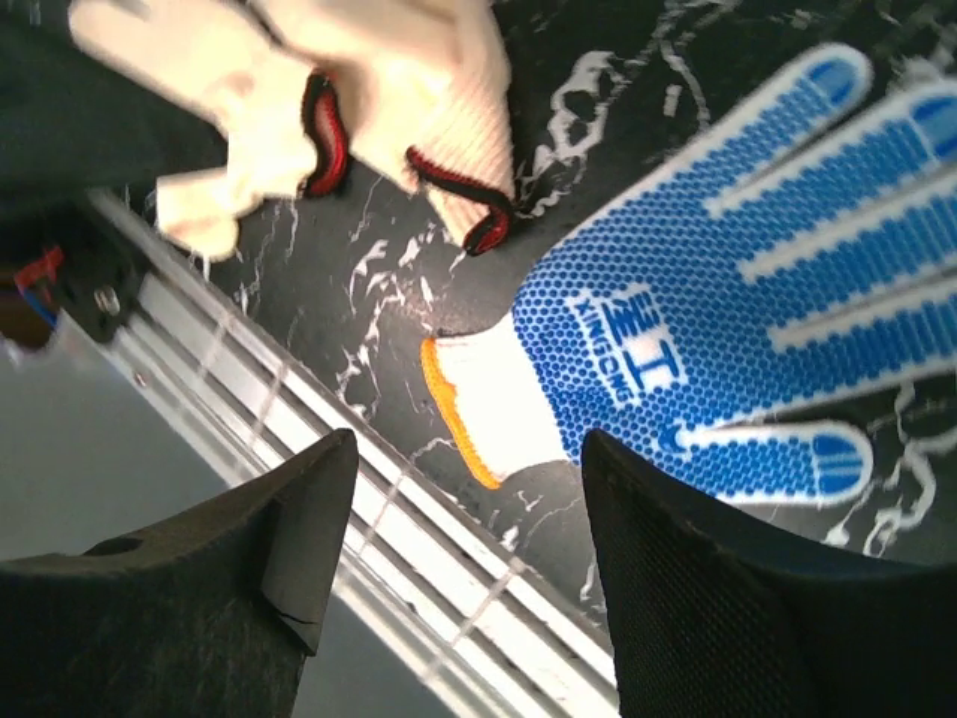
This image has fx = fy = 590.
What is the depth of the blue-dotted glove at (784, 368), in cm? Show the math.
True span: about 13.7 cm
Endpoints: (642, 183), (869, 478)
Span in the image = sqrt((869 - 642)^2 + (478 - 183)^2) = 372 px
Depth = focal length * true span / span in the image = 590 * 13.7 / 372 = 21.7 cm
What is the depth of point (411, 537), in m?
0.304
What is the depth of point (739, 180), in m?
0.212
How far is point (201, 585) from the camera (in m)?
0.065
